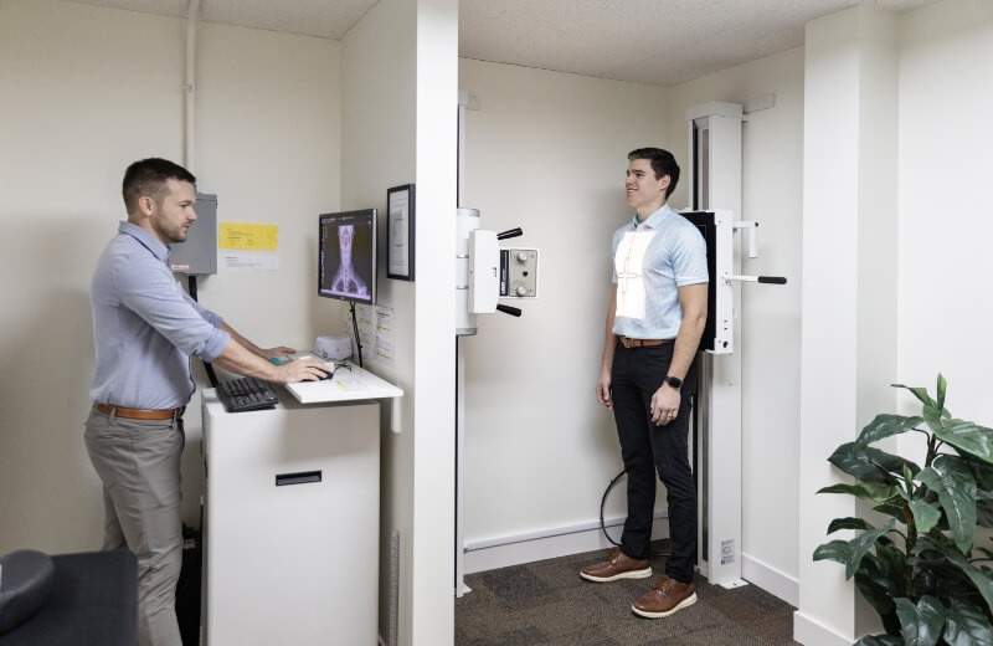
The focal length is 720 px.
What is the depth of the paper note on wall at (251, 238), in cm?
295.5
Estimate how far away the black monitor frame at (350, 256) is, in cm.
257.8
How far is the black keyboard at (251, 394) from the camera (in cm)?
244.3
